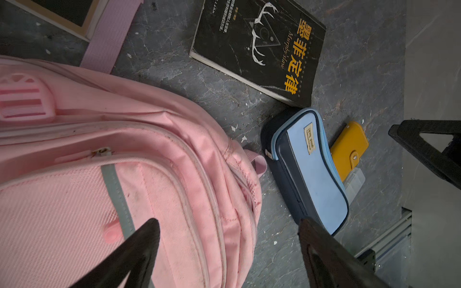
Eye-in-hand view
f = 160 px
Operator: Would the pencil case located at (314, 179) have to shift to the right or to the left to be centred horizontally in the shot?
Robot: Left
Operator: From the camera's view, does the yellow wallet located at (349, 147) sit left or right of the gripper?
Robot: Right
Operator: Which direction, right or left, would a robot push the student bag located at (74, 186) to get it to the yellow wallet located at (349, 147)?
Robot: Right
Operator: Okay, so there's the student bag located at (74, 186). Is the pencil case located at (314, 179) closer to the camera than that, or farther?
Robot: Farther
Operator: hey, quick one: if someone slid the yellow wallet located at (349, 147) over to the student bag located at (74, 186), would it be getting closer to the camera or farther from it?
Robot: Closer
